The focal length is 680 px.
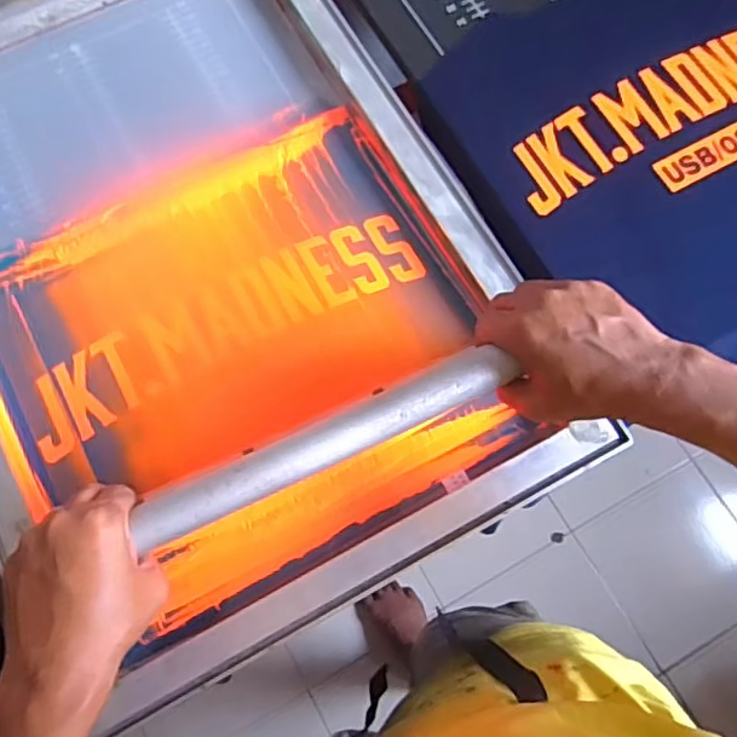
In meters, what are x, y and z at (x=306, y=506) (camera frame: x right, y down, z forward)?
(-0.049, 0.109, 0.531)

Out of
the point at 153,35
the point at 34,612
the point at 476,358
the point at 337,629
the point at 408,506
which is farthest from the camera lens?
the point at 337,629

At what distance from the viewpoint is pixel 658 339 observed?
40.8 centimetres

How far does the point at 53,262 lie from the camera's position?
0.60 meters

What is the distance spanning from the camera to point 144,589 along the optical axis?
390mm

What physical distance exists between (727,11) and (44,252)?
2.274 feet

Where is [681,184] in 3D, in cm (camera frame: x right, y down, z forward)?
(28.3, -16.6, 62.7)

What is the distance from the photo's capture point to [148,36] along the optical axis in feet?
2.23

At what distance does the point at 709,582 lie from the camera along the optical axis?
139.7cm

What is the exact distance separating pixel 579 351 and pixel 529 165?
11.34 inches

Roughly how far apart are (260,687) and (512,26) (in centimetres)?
113.5

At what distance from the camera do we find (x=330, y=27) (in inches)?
25.71

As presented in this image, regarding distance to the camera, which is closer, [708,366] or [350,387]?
[708,366]

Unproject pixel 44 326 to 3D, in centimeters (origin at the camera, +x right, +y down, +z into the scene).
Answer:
(-28.0, -3.6, 57.6)

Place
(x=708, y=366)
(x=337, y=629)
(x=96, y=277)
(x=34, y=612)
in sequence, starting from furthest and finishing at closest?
1. (x=337, y=629)
2. (x=96, y=277)
3. (x=708, y=366)
4. (x=34, y=612)

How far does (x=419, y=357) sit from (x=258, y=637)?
9.97 inches

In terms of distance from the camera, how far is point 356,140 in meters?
0.64

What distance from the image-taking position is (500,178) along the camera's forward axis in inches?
24.87

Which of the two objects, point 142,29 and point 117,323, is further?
point 142,29

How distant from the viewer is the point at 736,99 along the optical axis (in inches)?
25.84

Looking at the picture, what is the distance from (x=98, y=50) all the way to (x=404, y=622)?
102.0 cm

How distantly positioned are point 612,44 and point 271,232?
0.39m
